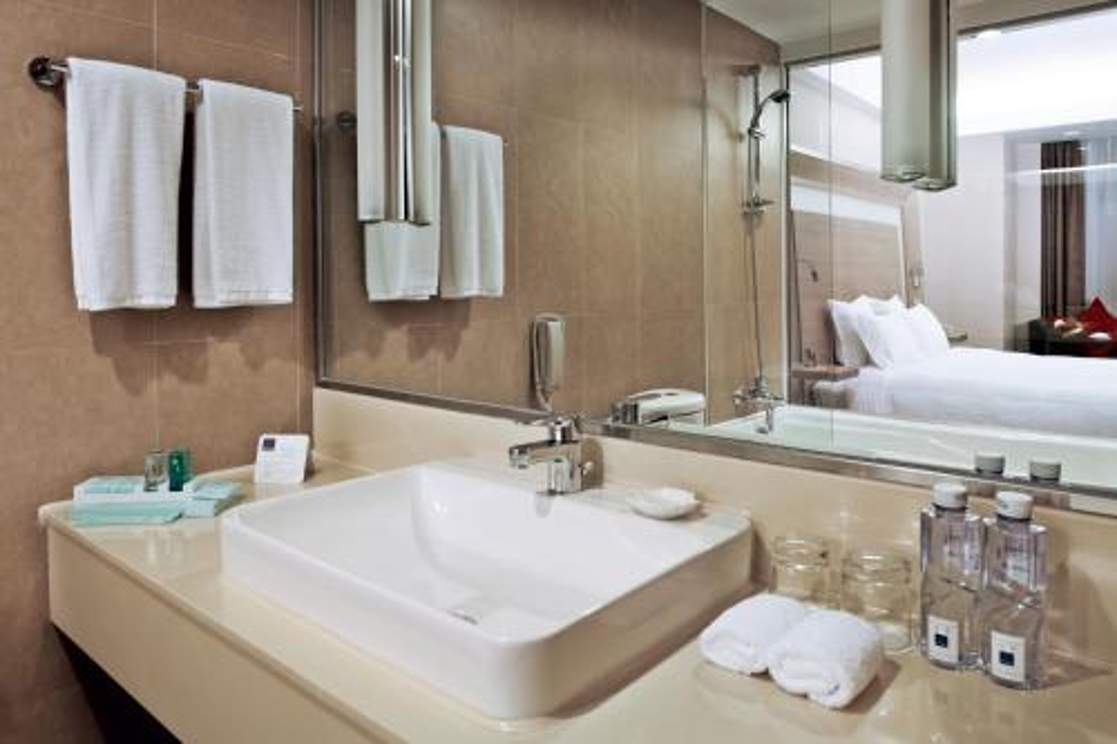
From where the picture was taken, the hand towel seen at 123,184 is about 1.4m away.
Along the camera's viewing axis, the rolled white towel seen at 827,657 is 0.9m out.
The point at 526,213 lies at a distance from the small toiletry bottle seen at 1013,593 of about 0.9m.
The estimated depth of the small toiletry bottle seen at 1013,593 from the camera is 0.9m.
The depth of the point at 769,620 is 1.0m.
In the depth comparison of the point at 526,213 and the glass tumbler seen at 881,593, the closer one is the glass tumbler seen at 881,593.
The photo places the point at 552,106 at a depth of 1.5m.
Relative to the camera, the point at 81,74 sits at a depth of 1.4m.
